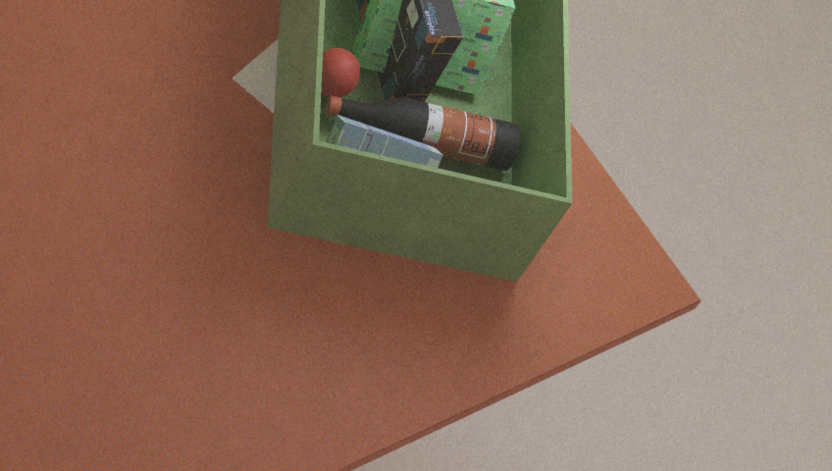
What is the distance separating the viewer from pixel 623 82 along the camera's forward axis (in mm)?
5795

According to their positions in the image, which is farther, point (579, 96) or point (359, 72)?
point (579, 96)

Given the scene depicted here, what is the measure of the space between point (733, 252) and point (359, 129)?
1.762 m

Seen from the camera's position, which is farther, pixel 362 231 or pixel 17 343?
pixel 362 231

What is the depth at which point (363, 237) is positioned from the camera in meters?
4.076

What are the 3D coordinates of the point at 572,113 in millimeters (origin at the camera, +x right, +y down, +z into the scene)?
(327, -255, 5697)

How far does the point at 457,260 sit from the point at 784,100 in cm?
198.5

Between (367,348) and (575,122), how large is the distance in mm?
1778

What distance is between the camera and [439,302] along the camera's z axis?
4094 millimetres

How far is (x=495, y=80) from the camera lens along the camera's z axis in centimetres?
437.2

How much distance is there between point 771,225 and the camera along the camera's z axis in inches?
225.15

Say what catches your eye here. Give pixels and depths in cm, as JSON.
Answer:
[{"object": "box", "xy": [381, 142], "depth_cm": 407.3}]

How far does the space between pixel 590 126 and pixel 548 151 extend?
1583 mm

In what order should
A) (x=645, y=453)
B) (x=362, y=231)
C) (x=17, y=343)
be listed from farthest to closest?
1. (x=645, y=453)
2. (x=362, y=231)
3. (x=17, y=343)

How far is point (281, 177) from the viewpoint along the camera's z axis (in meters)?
4.040

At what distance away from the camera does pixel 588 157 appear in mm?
4357

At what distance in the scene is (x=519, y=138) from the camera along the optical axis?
4.221m

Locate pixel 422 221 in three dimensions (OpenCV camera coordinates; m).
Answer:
(0.009, -0.021, 4.038)
